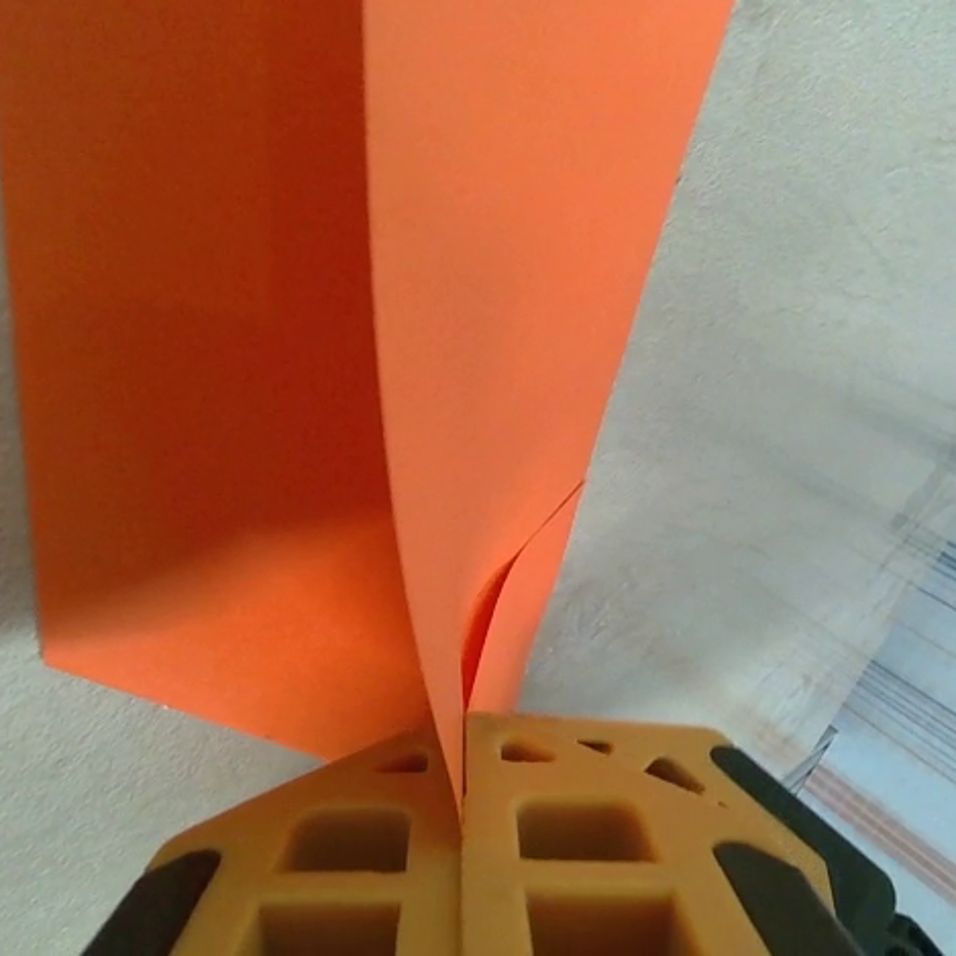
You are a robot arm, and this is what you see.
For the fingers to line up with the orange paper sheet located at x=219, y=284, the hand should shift 2.3cm to the left.
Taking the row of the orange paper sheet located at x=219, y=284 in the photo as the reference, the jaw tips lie below it.
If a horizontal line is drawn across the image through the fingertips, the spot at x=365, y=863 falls below it.
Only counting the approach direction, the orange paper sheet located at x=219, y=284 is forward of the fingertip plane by 0.6cm.
